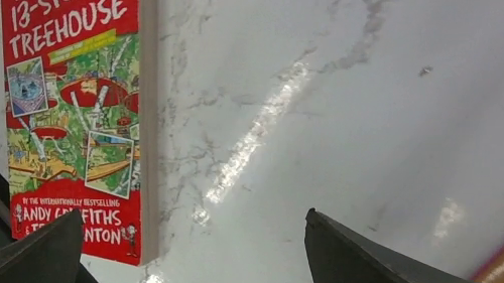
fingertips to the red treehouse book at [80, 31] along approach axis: 15 cm
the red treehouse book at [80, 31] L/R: Left
